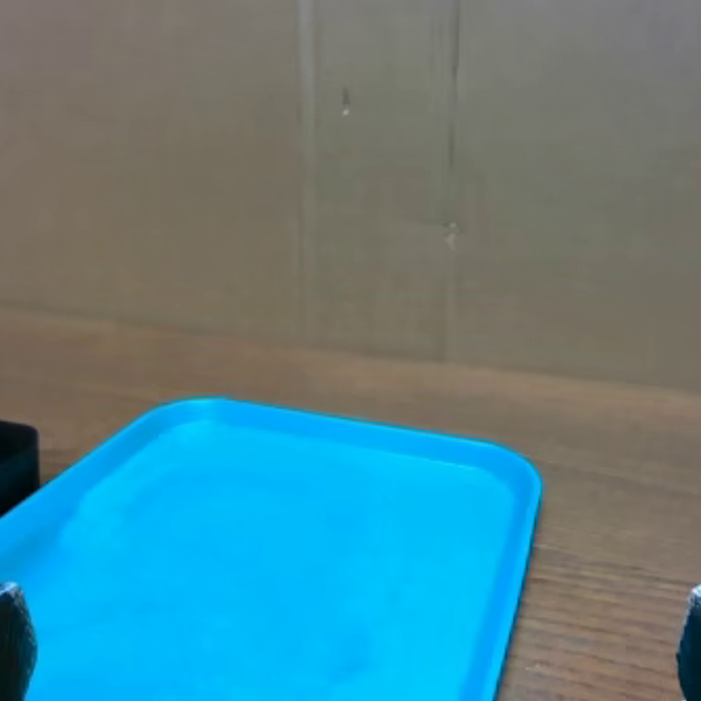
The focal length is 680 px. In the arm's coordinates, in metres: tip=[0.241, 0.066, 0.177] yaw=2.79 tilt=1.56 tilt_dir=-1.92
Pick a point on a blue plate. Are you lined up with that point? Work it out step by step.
Blue plate: pixel (263, 562)
Where the gripper would land if it went straight down: below the image
Offset right in the image ≈ -0.054 m
Offset up in the image ≈ 0.229 m
Image right, in the arm's axes = (cos(yaw), sin(yaw)) = (cos(2.79), sin(2.79)) = (-0.939, 0.344)
Image up, in the arm's axes = (-sin(yaw), cos(yaw)) = (-0.344, -0.939)
Move = offset right * image right + offset up * image up = -0.054 * (-0.939, 0.344) + 0.229 * (-0.344, -0.939) = (-0.028, -0.234) m
New position = tip + move = (0.241, 0.066) + (-0.028, -0.234) = (0.213, -0.168) m
Distance to move = sqrt((-0.028)^2 + (-0.234)^2) = 0.236 m
Lined up (within 0.02 m)? 0.236 >= 0.02, so no
